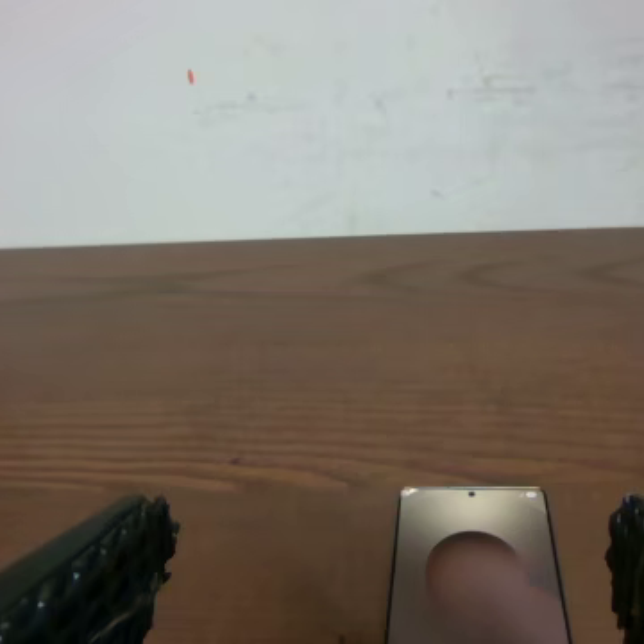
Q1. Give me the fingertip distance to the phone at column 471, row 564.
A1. 19.1 centimetres

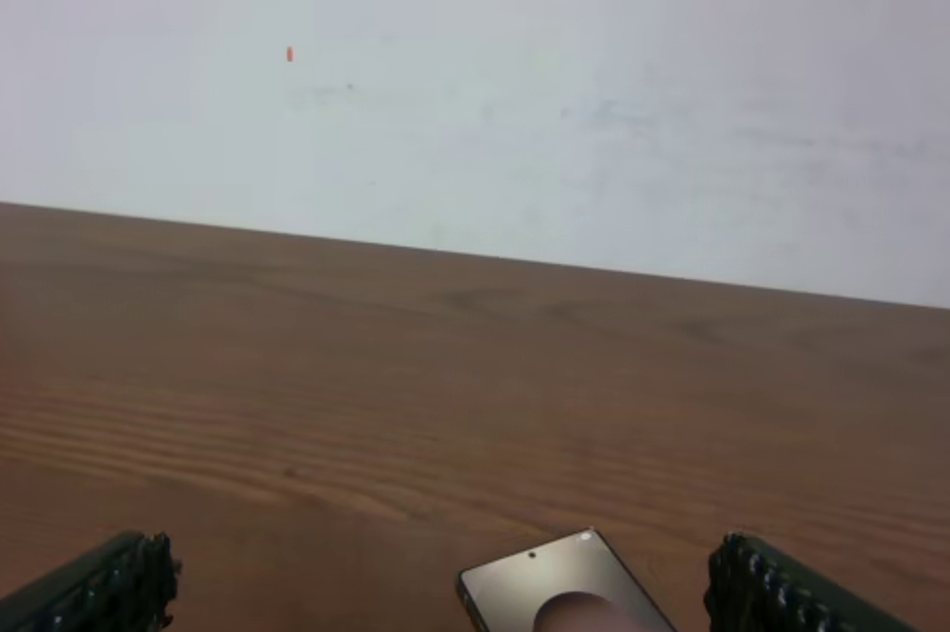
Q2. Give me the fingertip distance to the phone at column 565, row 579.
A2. 20.8 centimetres

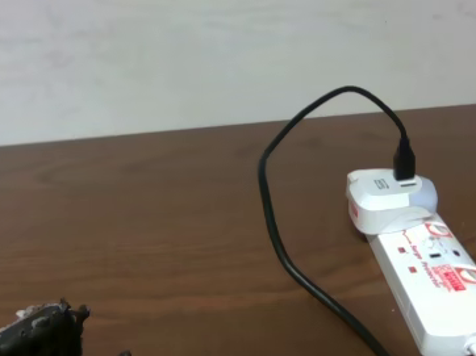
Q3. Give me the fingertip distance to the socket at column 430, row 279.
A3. 23.9 centimetres

